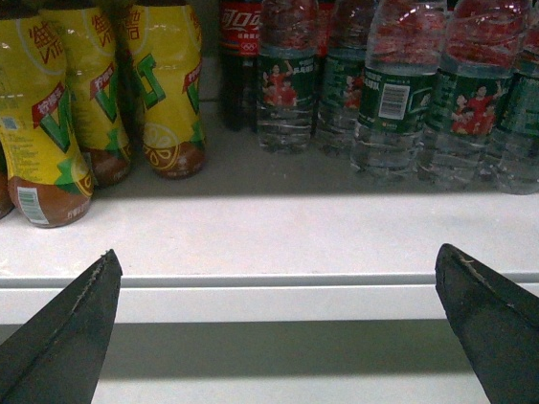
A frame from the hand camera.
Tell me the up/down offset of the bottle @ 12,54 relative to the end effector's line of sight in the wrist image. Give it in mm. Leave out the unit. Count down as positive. -15
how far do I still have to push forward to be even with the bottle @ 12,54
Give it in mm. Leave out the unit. 193
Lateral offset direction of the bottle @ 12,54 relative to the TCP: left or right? left
